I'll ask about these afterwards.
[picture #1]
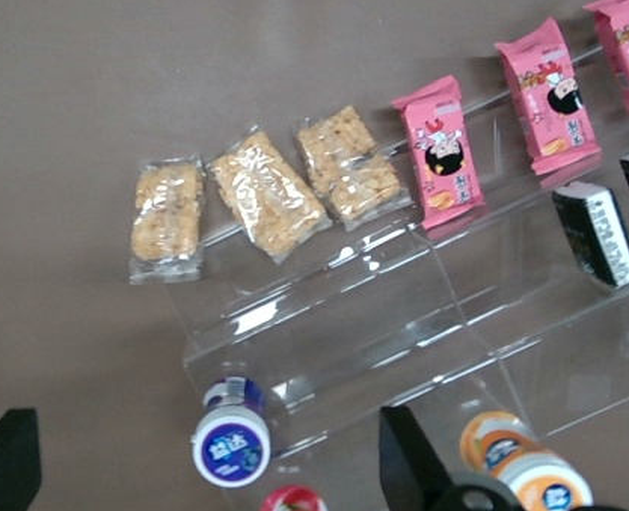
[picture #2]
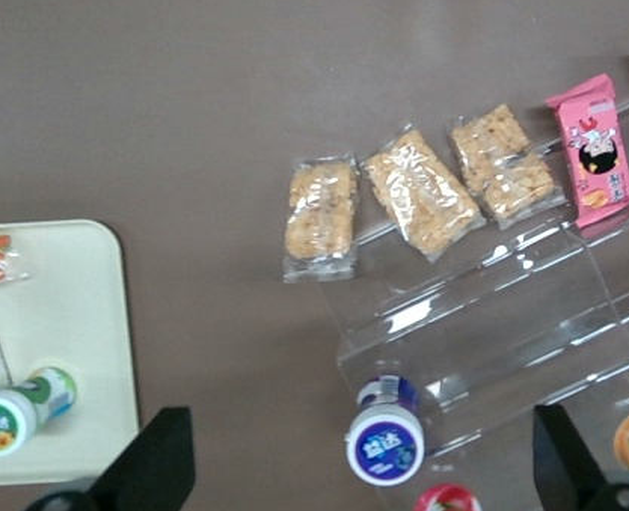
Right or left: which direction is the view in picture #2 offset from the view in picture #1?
Left
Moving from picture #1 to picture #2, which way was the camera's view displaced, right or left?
Left
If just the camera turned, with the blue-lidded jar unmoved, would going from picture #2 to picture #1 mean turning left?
No
